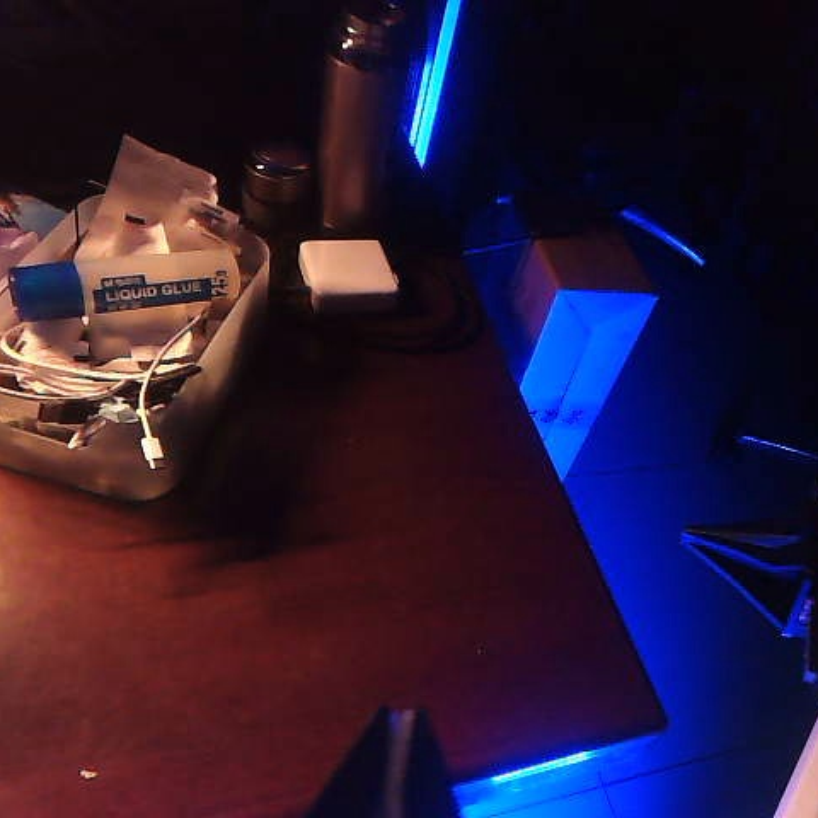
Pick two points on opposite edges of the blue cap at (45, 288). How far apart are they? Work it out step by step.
Physical size ≈ 3.5 cm
Opposite edges: (43, 265), (49, 318)
Size in the image = √((49 - 43)² + (318 - 265)²) = 53 px
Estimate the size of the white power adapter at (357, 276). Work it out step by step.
Physical size ≈ 8.4 cm
Opposite edges: (304, 276), (396, 276)
Size in the image = 396 - 304 = 92 px
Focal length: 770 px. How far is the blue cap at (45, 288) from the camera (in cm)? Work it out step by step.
Depth = focal length × physical size / size in the image = 770 × 3.5 / 53 = 50.8 cm
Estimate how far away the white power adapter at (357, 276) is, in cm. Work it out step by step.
Depth = focal length × physical size / size in the image = 770 × 8.4 / 92 = 70.3 cm
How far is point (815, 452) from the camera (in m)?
1.91
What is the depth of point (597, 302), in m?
0.79
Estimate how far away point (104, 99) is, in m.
0.83
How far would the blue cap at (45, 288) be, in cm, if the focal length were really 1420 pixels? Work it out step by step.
Depth = focal length × physical size / size in the image = 1420 × 3.5 / 53 = 93.8 cm
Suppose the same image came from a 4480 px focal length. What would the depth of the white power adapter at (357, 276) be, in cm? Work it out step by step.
Depth = focal length × physical size / size in the image = 4480 × 8.4 / 92 = 409.0 cm
